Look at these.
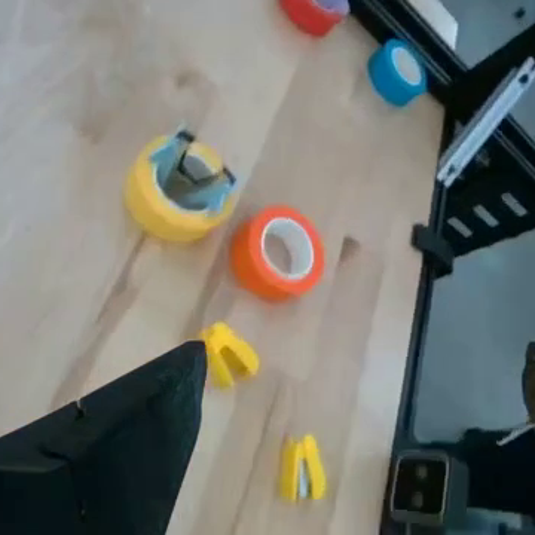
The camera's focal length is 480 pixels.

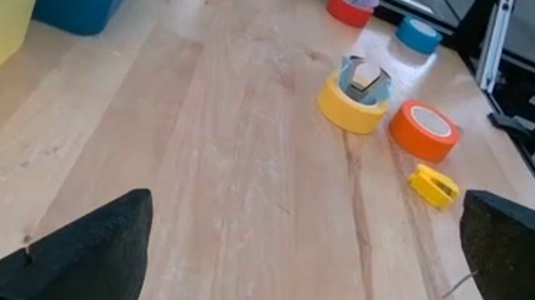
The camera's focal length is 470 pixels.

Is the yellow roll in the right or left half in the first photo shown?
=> left
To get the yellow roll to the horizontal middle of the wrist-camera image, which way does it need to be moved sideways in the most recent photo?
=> left
